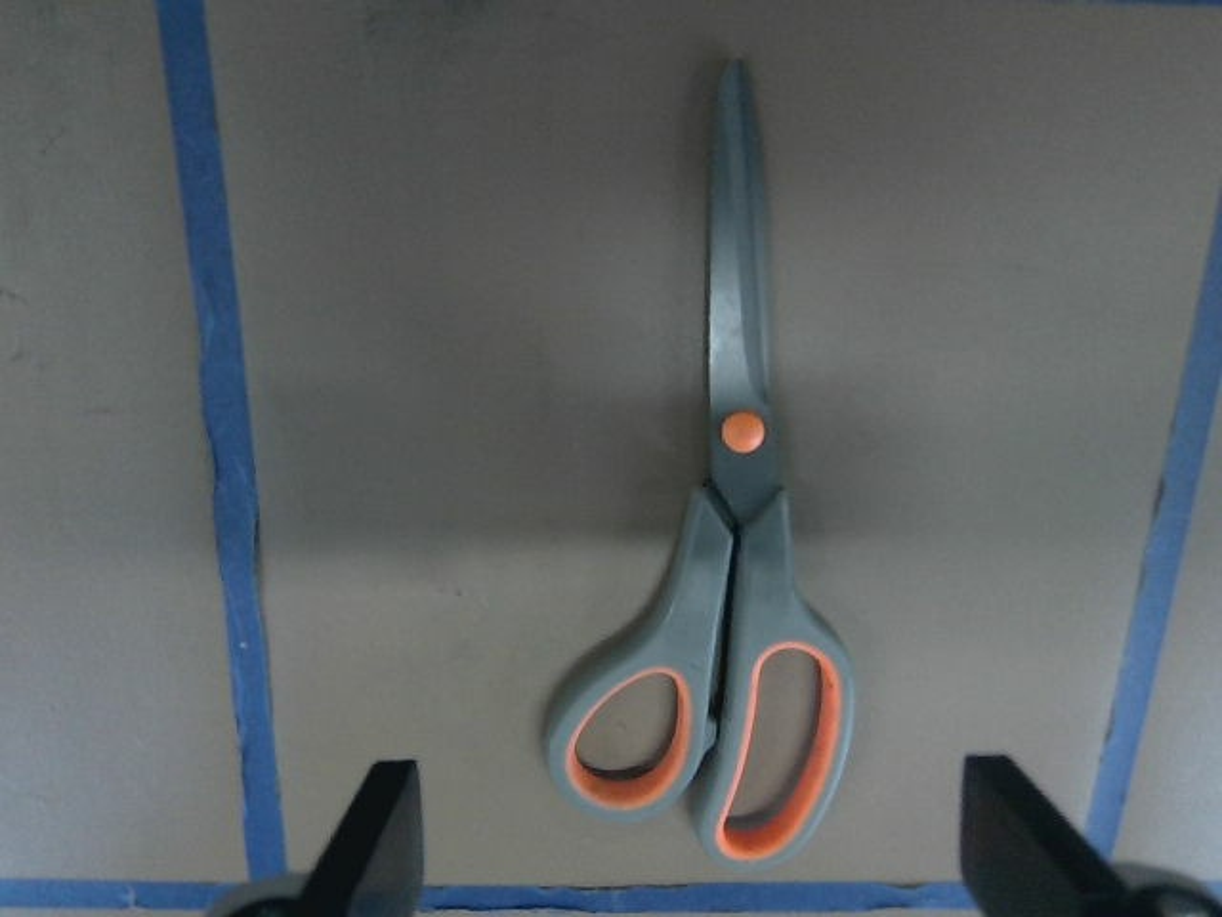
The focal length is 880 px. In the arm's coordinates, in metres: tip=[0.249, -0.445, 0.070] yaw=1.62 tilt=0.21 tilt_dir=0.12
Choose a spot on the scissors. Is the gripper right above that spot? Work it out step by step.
Scissors: at (732, 612)
Going straight down, the gripper lands at: (661, 611)
Offset right in the picture ≈ 0.018 m
Offset up in the picture ≈ -0.002 m
Picture right, in the arm's axes = (cos(yaw), sin(yaw)) = (cos(1.62), sin(1.62)) = (-0.049, 0.999)
Picture up, in the arm's axes = (-sin(yaw), cos(yaw)) = (-0.999, -0.049)
Move = offset right * picture right + offset up * picture up = 0.018 * (-0.049, 0.999) + (-0.002) * (-0.999, -0.049) = (0.001, 0.018) m
Goal = tip + move = (0.249, -0.445) + (0.001, 0.018) = (0.250, -0.427) m
Length of the move = sqrt(0.001^2 + 0.018^2) = 0.018 m
Lined up (within 0.02 m)? 0.018 < 0.02, so yes
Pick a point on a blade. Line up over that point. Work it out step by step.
Blade: at (749, 478)
Going straight down, the gripper lands at: (661, 611)
Offset right in the picture ≈ 0.021 m
Offset up in the picture ≈ 0.034 m
Picture right, in the arm's axes = (cos(yaw), sin(yaw)) = (cos(1.62), sin(1.62)) = (-0.049, 0.999)
Picture up, in the arm's axes = (-sin(yaw), cos(yaw)) = (-0.999, -0.049)
Move = offset right * picture right + offset up * picture up = 0.021 * (-0.049, 0.999) + 0.034 * (-0.999, -0.049) = (-0.035, 0.019) m
Goal = tip + move = (0.249, -0.445) + (-0.035, 0.019) = (0.214, -0.426) m
Length of the move = sqrt((-0.035)^2 + 0.019^2) = 0.040 m
Lined up before the move (within 0.02 m)? 0.040 >= 0.02, so no
